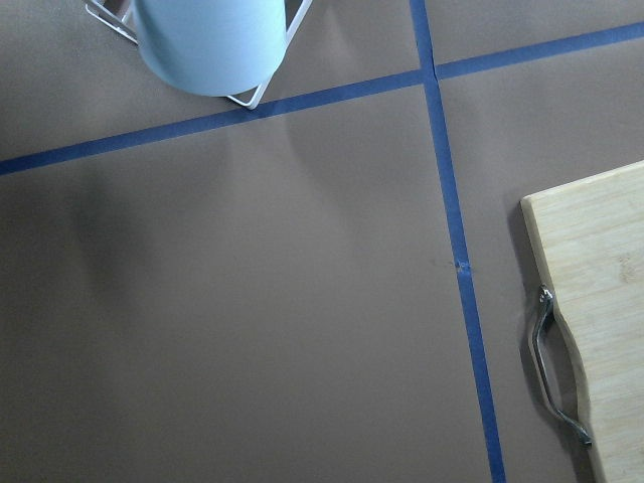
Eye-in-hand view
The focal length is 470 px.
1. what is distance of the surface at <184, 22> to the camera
18.9 centimetres
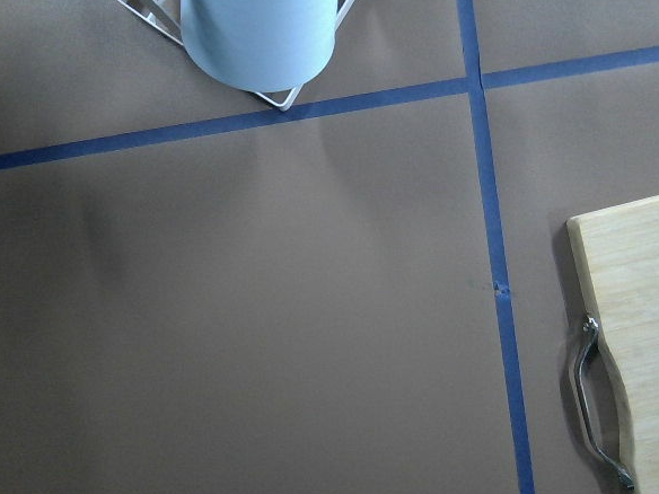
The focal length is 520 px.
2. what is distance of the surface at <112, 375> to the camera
34.6 centimetres
